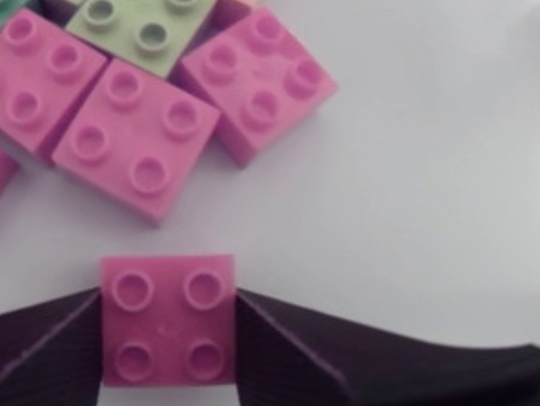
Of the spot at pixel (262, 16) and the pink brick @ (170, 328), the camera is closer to the pink brick @ (170, 328).
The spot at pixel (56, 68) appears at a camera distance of 9.3 cm.
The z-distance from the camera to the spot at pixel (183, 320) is 8.9 cm.
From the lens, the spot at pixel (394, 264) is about 13.3 cm away.
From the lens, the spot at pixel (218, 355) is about 9.0 cm away.
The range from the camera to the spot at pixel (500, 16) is 16.7 cm.
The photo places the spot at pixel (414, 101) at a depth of 14.4 cm.
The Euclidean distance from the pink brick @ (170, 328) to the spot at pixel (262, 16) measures 8.1 cm.
